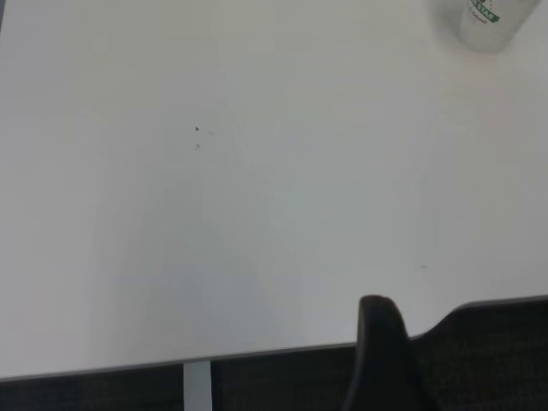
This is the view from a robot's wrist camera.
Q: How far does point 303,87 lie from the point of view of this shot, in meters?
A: 0.592 meters
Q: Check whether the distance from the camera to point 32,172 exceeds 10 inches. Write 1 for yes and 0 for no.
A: 1
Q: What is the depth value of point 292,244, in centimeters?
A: 51.2 centimeters
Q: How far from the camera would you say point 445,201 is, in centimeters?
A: 52.9 centimeters
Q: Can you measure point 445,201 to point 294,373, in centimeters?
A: 107.3 centimeters
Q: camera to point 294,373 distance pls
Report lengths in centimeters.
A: 148.5 centimeters
